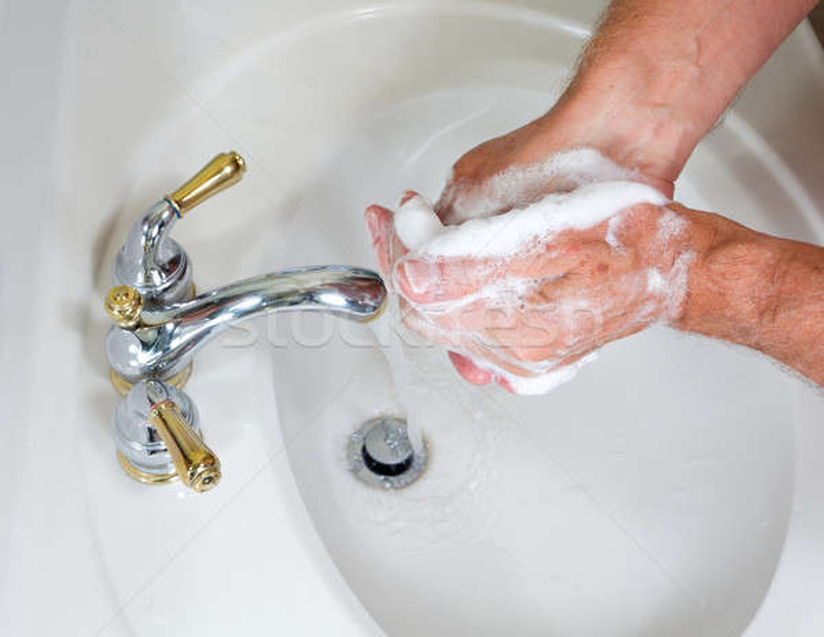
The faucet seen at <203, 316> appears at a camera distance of 26.7 inches.
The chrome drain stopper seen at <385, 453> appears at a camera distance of 33.5 inches.
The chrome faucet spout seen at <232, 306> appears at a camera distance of 26.6 inches.
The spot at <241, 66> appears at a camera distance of 34.7 inches.
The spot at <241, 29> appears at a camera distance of 34.9 inches.
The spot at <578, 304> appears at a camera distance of 28.6 inches.
